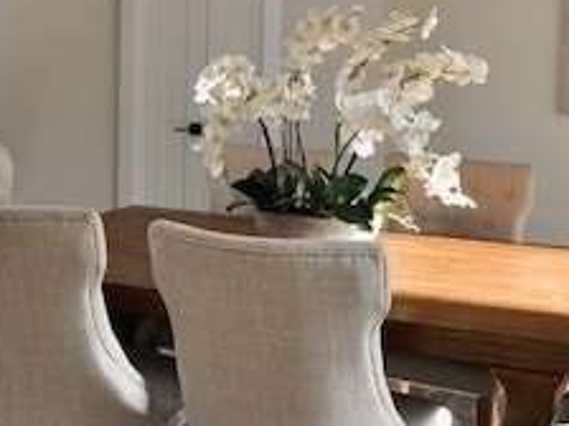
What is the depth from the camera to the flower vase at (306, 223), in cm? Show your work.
Edge pixels: (253, 222), (377, 236)
Physical span parallel to the image plane ≈ 32.8 cm
Span in pixels = sqrt((377 - 253)^2 + (236 - 222)^2) = 125 px
Focal length ≈ 960 px
Distance = focal length * physical span / span in pixels = 960 * 32.8 / 125 = 251.9 cm
